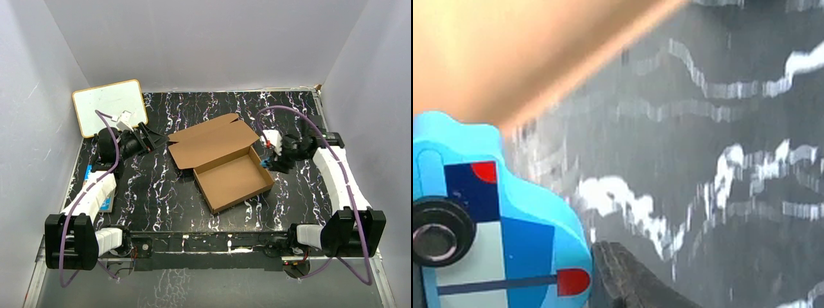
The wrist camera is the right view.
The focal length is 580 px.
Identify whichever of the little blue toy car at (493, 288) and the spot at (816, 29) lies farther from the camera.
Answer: The spot at (816, 29)
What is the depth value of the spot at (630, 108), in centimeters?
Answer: Approximately 30.3 centimeters
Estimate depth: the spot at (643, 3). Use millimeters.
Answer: Approximately 265 millimeters
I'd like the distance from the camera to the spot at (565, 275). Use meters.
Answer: Approximately 0.132 meters
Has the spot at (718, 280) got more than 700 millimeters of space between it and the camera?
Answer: No
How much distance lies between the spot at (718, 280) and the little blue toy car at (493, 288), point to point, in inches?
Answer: Approximately 8.8 inches
